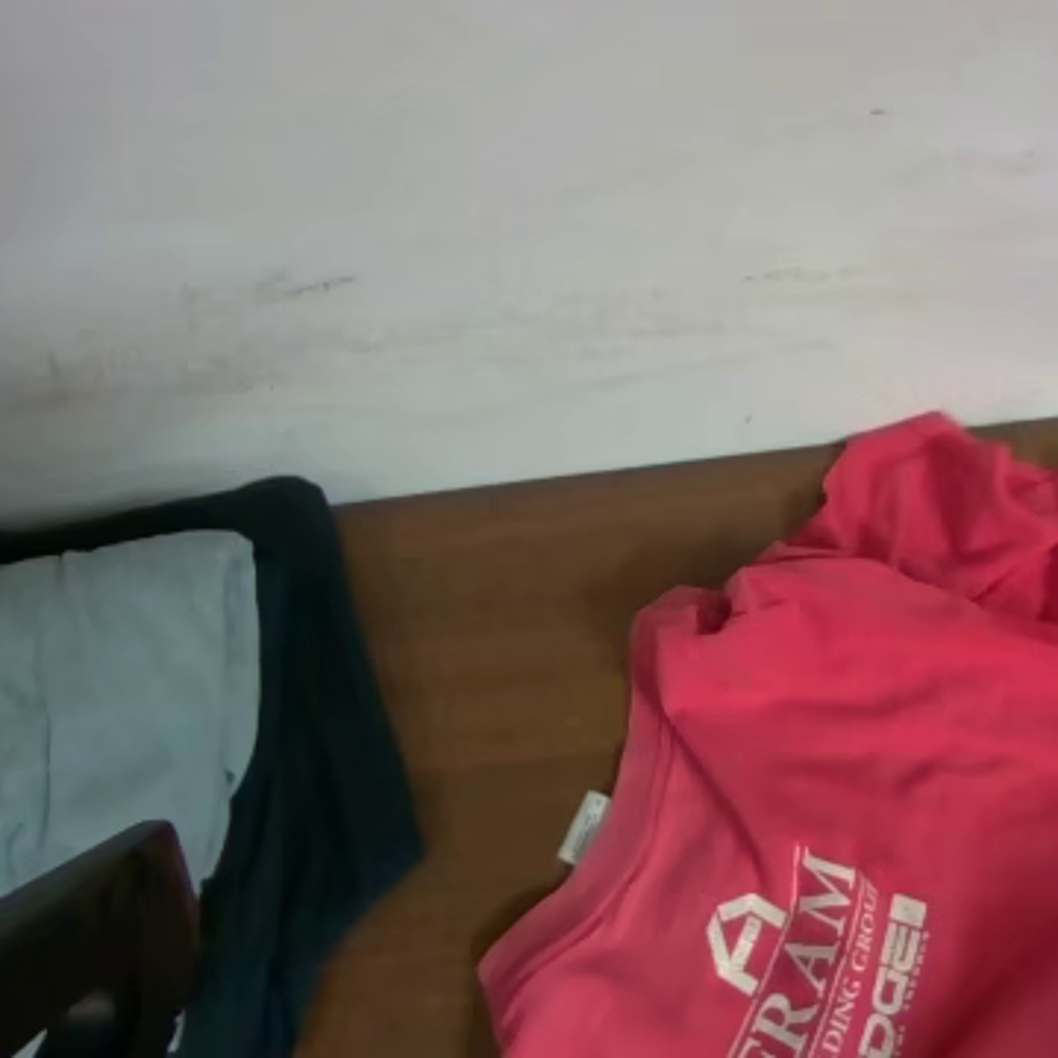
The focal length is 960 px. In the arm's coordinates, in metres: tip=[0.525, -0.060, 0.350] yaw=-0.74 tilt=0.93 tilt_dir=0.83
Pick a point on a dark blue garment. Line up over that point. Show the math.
Dark blue garment: at (321, 847)
Where the gripper would land: (651, 985)
Error right in the picture ~ -0.146 m
Error up in the picture ~ 0.053 m
Picture right, in the arm's axes = (cos(yaw), sin(yaw)) = (cos(-0.74), sin(-0.74)) = (0.738, -0.674)
Picture up, in the arm's axes = (-sin(yaw), cos(yaw)) = (0.674, 0.738)
Move = error right * picture right + error up * picture up = -0.146 * (0.738, -0.674) + 0.053 * (0.674, 0.738) = (-0.072, 0.138) m
New position = tip + move = (0.525, -0.060) + (-0.072, 0.138) = (0.453, 0.078) m
Distance to move = sqrt((-0.072)**2 + 0.138**2) = 0.156 m
Lined up to begin with (within 0.02 m)? 0.156 >= 0.02, so no
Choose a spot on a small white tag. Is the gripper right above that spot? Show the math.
Small white tag: at (589, 818)
Where the gripper would land: (651, 985)
Error right in the picture ~ -0.030 m
Error up in the picture ~ 0.071 m
Picture right, in the arm's axes = (cos(yaw), sin(yaw)) = (cos(-0.74), sin(-0.74)) = (0.738, -0.674)
Picture up, in the arm's axes = (-sin(yaw), cos(yaw)) = (0.674, 0.738)
Move = error right * picture right + error up * picture up = -0.030 * (0.738, -0.674) + 0.071 * (0.674, 0.738) = (0.026, 0.073) m
New position = tip + move = (0.525, -0.060) + (0.026, 0.073) = (0.551, 0.013) m
Distance to move = sqrt(0.026**2 + 0.073**2) = 0.077 m
Lined up (within 0.02 m)? 0.077 >= 0.02, so no
